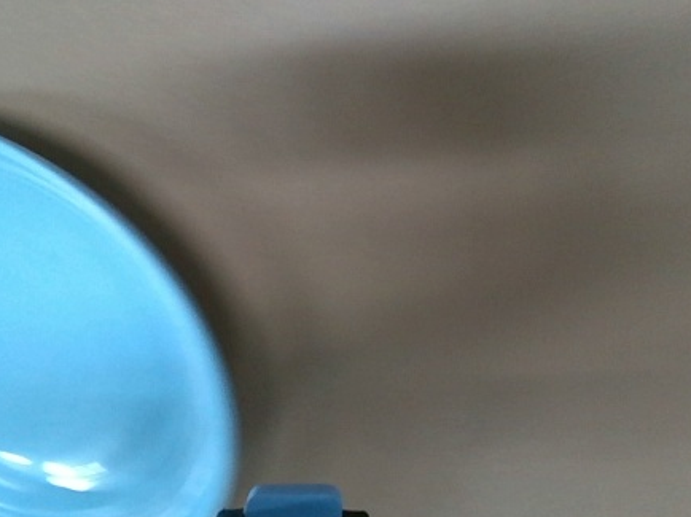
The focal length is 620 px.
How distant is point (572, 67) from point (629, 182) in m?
0.035

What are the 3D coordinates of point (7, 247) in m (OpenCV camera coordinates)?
(-0.110, -0.004, 0.198)

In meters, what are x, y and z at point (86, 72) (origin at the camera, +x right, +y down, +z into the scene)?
(-0.074, -0.053, 0.179)

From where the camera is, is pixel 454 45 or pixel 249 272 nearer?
pixel 454 45

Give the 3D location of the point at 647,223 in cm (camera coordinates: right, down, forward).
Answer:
(8.5, -1.0, 17.6)

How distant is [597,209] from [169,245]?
129 millimetres

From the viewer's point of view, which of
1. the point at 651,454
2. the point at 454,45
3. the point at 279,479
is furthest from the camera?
the point at 279,479

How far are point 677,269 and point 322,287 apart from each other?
10.5 centimetres

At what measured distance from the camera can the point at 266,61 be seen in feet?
0.564

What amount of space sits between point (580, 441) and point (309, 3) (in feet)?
0.532

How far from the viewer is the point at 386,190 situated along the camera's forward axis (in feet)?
0.596

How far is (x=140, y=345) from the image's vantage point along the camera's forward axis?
0.670 feet

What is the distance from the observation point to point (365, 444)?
0.719 ft

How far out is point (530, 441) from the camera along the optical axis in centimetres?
21.0

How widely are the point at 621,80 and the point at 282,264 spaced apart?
107 mm

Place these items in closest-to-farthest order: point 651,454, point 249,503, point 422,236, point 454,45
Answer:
point 249,503 → point 454,45 → point 422,236 → point 651,454

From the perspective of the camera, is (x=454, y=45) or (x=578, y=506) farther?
(x=578, y=506)

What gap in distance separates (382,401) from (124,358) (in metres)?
0.090

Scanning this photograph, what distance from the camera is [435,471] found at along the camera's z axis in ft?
0.722

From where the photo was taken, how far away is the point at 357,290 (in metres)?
0.195

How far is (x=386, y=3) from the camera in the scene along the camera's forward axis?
0.163m

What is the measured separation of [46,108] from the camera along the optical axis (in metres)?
0.185

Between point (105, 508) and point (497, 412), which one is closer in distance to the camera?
point (497, 412)
